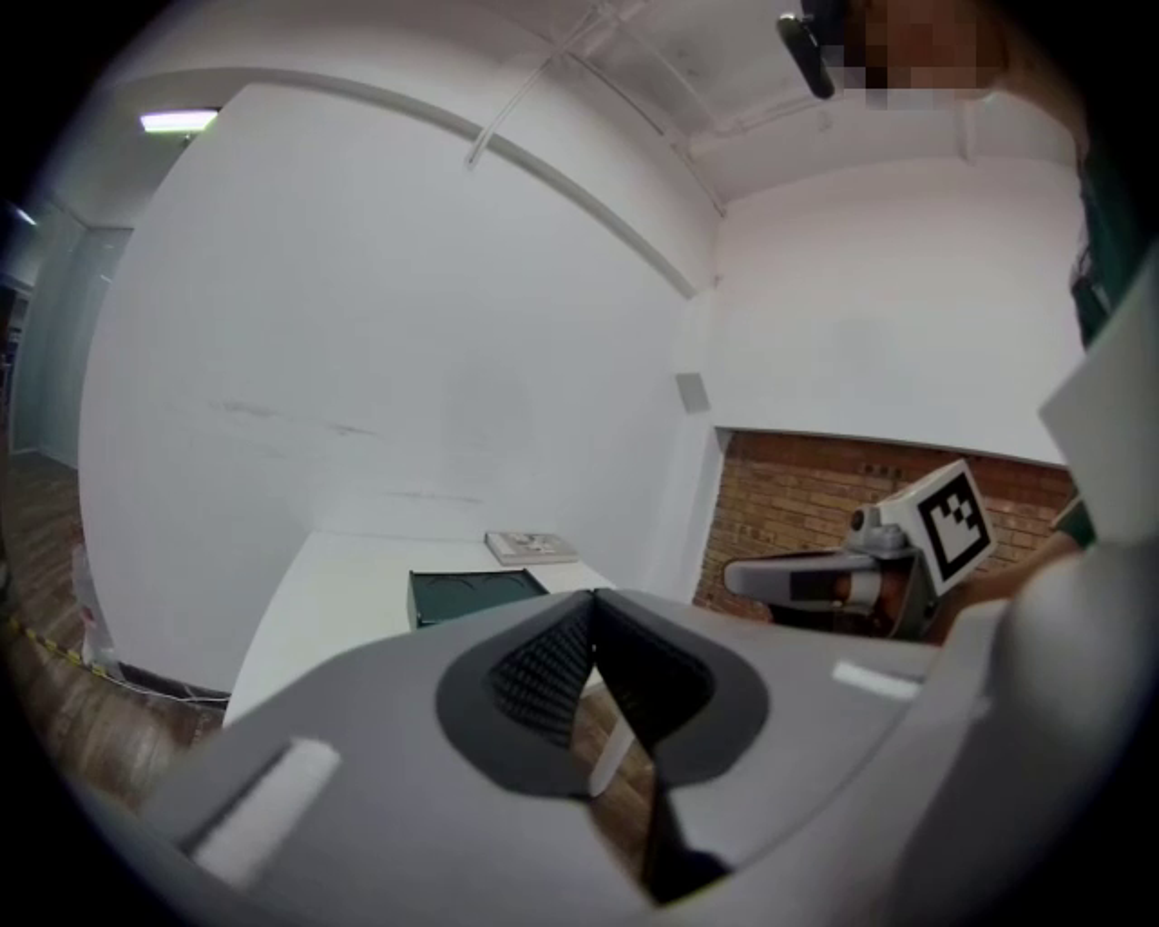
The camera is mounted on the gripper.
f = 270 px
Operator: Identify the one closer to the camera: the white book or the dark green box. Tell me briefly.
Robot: It looks like the dark green box is nearer.
